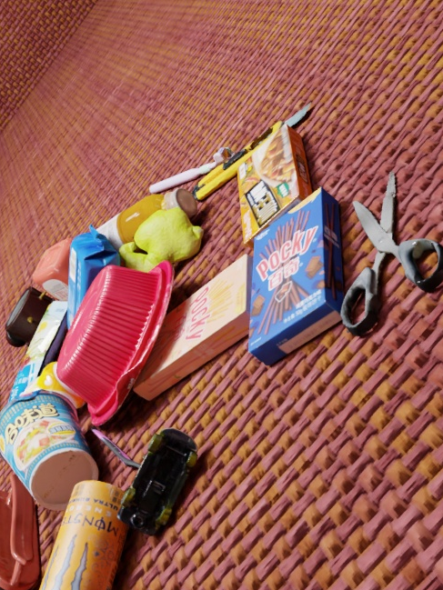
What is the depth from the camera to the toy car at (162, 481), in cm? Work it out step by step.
Opposite edges: (184, 432), (136, 529)
Actual size across the line of sight ≈ 9.2 cm
Size in the image = √((184 − 136)² + (529 − 432)²) = 108 px
Focal length ≈ 830 px
Depth = focal length × actual size ÷ size in the image = 830 × 9.2 ÷ 108 = 70.7 cm
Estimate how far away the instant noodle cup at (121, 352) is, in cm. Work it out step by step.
Opposite edges: (169, 262), (91, 424)
Actual size across the line of sight ≈ 19.1 cm
Size in the image = √((169 − 91)² + (424 − 262)²) = 180 px
Depth = focal length × actual size ÷ size in the image = 830 × 19.1 ÷ 180 = 88.1 cm
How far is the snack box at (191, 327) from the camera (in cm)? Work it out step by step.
Opposite edges: (246, 254), (136, 393)
Actual size across the line of sight ≈ 17.4 cm
Size in the image = √((246 − 136)² + (393 − 254)²) = 177 px
Depth = focal length × actual size ÷ size in the image = 830 × 17.4 ÷ 177 = 81.6 cm
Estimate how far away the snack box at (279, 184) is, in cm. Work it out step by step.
Opposite edges: (283, 123), (245, 244)
Actual size across the line of sight ≈ 13.0 cm
Size in the image = √((283 − 245)² + (244 − 123)²) = 127 px
Depth = focal length × actual size ÷ size in the image = 830 × 13.0 ÷ 127 = 85.0 cm
